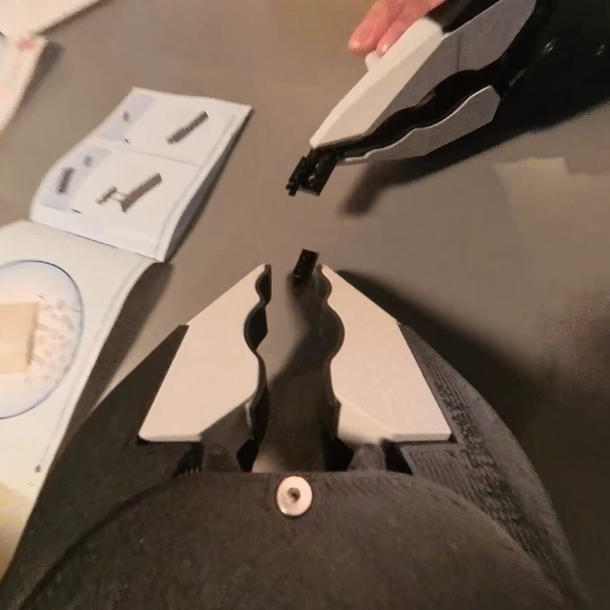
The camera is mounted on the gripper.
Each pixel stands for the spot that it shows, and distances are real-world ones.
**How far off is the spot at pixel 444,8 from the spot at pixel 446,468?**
16.1cm

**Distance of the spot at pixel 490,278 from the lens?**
15.9cm

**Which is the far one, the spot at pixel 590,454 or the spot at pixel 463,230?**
The spot at pixel 463,230

